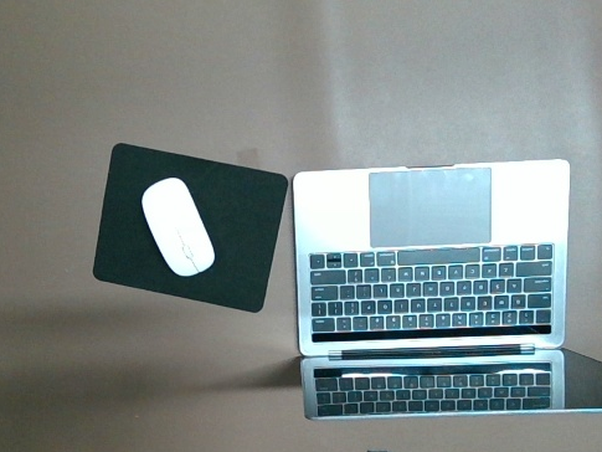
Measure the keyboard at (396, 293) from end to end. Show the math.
Real span ≈ 27.1 cm
Edges: (310, 296), (552, 288)
Apparent span = √((552 − 310)² + (296 − 288)²) = 242 px
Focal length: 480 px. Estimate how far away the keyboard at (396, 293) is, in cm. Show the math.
Depth = focal length × real span ÷ apparent span = 480 × 27.1 ÷ 242 = 53.8 cm
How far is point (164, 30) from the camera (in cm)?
53.4
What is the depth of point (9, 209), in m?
0.569
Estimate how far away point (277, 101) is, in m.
0.536
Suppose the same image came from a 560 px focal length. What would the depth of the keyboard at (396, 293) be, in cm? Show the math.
Depth = focal length × real span ÷ apparent span = 560 × 27.1 ÷ 242 = 62.7 cm
